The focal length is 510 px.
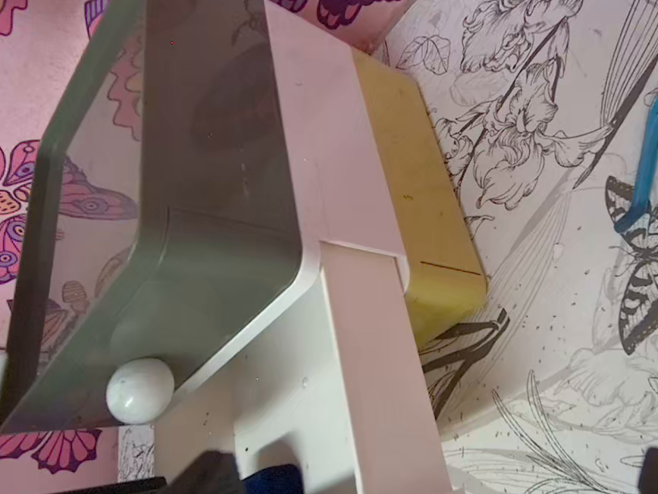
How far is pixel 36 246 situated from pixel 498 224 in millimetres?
307

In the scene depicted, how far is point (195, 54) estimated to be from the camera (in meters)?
0.268

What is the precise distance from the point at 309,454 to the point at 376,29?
365mm

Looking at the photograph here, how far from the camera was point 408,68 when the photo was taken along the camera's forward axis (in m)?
0.435

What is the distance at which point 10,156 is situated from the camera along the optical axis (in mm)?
578

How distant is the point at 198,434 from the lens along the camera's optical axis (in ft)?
1.293

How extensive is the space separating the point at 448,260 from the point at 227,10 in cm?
19.0

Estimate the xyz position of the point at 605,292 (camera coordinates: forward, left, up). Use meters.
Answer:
(0.265, -0.155, -0.024)

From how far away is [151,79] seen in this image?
24.4cm

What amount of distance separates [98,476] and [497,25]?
0.811 metres

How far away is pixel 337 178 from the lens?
28.9 centimetres

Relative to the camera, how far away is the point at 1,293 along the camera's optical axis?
29.54 inches

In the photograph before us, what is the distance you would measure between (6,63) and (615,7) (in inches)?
19.47

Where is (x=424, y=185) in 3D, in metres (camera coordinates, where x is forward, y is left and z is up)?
(0.343, -0.067, 0.040)

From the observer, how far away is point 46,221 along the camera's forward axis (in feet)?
1.261

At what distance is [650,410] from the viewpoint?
0.787 ft

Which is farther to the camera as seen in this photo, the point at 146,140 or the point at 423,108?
the point at 423,108

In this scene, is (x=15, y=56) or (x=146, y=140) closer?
(x=146, y=140)

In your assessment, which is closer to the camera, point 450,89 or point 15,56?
point 450,89

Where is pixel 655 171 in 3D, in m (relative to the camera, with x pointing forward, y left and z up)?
(0.248, -0.179, 0.038)

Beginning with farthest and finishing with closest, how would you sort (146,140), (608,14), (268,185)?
(608,14) → (268,185) → (146,140)

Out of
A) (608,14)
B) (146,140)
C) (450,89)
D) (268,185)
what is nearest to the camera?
(146,140)

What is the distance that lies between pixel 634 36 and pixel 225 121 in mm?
237
